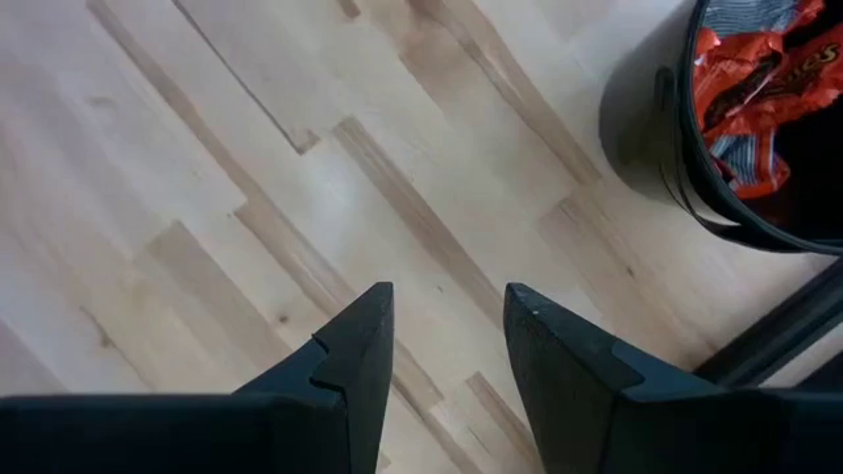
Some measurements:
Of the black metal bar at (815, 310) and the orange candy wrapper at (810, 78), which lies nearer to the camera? The orange candy wrapper
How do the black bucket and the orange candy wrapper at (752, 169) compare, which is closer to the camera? The black bucket
